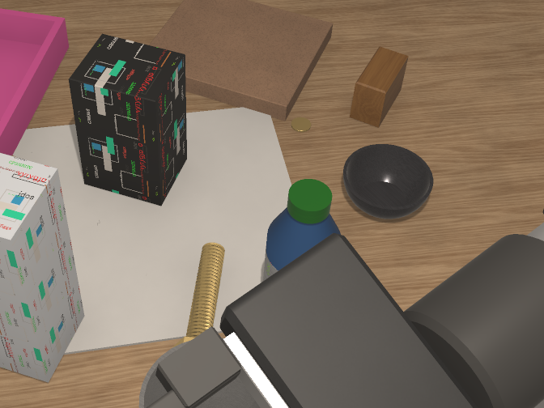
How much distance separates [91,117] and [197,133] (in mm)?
145

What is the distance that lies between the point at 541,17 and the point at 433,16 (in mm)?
126

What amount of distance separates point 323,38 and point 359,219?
236 mm

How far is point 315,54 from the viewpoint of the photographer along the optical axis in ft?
2.961

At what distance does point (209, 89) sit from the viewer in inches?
34.16

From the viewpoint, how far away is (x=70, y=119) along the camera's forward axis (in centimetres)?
84.6

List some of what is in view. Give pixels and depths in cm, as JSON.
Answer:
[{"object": "coin", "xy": [300, 125], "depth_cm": 85.7}, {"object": "bowl", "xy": [387, 180], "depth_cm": 80.9}, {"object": "box", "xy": [245, 52], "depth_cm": 89.8}]

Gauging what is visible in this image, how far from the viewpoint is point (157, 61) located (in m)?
0.712

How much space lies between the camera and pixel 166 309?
0.702 m

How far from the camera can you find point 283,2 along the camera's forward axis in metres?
0.993

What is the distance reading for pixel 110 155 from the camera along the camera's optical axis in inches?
29.34

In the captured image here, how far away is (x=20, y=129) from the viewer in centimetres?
81.5

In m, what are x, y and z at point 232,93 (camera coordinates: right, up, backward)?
(-0.039, 0.110, -0.860)

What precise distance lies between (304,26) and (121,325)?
40.8 centimetres

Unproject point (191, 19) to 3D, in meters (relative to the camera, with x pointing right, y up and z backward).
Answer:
(-0.087, 0.199, -0.929)
